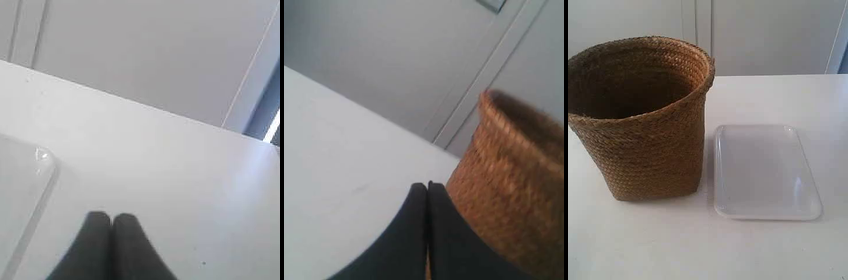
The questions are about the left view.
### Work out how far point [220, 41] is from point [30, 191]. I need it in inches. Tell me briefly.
Estimated: 16.7 inches.

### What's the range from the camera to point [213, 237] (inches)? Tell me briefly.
Looks like 18.5 inches.

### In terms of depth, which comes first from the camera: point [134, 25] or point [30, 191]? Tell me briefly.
Closer: point [30, 191]

